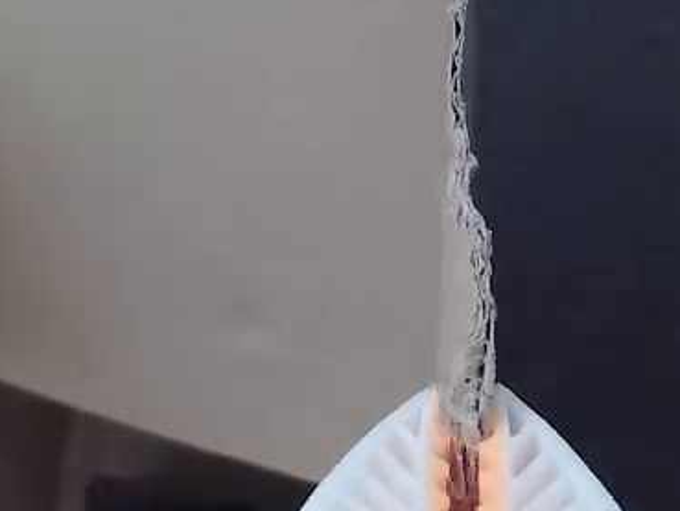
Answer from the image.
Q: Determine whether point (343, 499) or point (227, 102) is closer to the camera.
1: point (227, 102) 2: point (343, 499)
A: 2
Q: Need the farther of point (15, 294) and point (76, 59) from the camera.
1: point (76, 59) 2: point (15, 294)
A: 2
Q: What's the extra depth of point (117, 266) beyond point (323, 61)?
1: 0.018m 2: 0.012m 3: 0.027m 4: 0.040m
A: 4
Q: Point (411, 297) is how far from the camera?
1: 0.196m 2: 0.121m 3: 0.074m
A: 1
